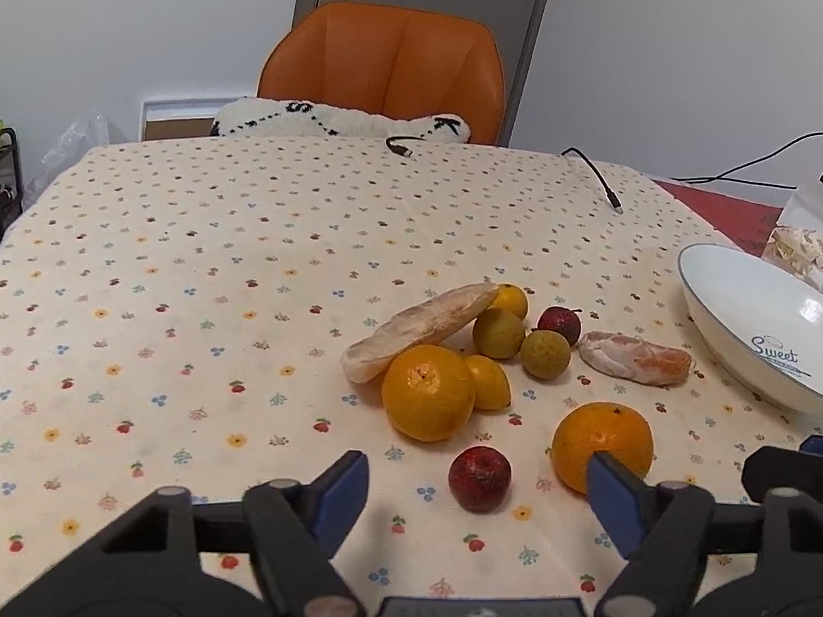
(1) Measuring distance in pixels from the image's bottom edge, which of the yellow-green fruit located at x=545, y=353 or the red apple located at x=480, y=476 is closer?
A) the red apple B) the yellow-green fruit
Solution: A
(2) If a curtain were drawn across the photo starting from the left edge, would the yellow-green fruit located at x=545, y=353 be hidden before the centre is?
A) yes B) no
Solution: B
